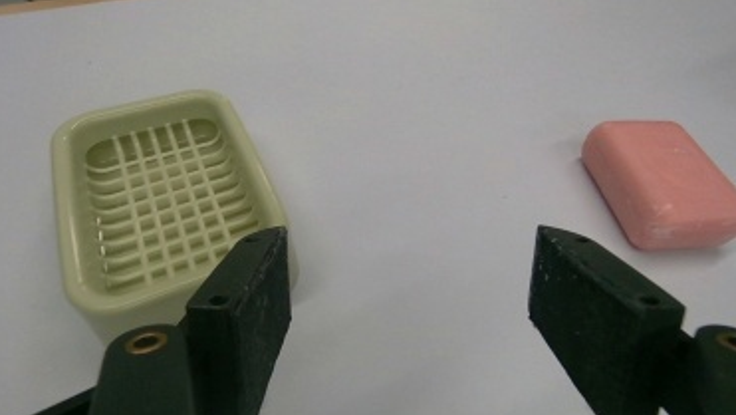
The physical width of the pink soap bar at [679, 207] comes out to 8 cm.
